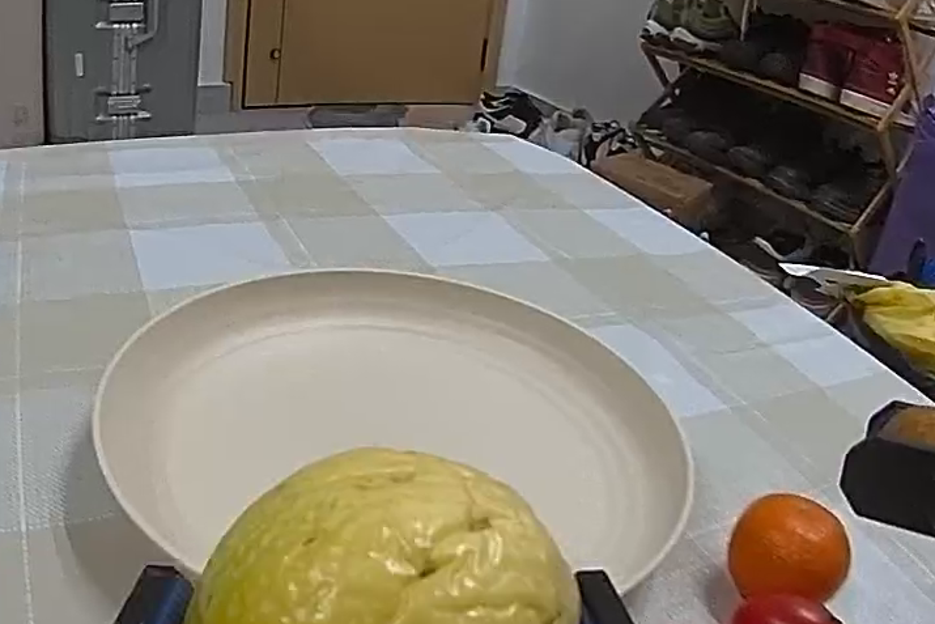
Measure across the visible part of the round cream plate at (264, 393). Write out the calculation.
Real span: about 20.0 cm
Edges: (92, 409), (686, 439)
Span in the image = sqrt((686 - 92)^2 + (439 - 409)^2) = 595 px
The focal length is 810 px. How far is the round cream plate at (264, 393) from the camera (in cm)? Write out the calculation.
Depth = focal length * real span / span in the image = 810 * 20.0 / 595 = 27.2 cm
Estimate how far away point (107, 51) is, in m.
1.78
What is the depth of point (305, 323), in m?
0.34
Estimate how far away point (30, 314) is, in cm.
33.9
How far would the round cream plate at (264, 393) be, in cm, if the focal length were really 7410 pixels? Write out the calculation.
Depth = focal length * real span / span in the image = 7410 * 20.0 / 595 = 249.1 cm
